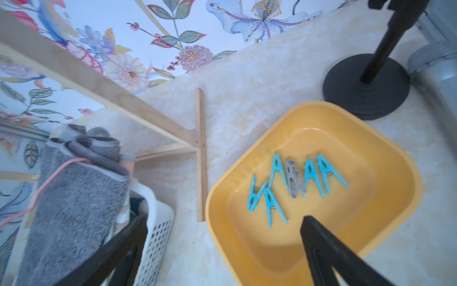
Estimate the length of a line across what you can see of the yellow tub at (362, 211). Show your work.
True size ≈ 24.2 cm
Opposite edges: (231, 272), (381, 134)
Size in the image = √((381 - 231)² + (272 - 134)²) = 204 px
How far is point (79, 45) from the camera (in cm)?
34.7
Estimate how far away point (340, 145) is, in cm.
25.3
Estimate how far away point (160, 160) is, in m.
0.387
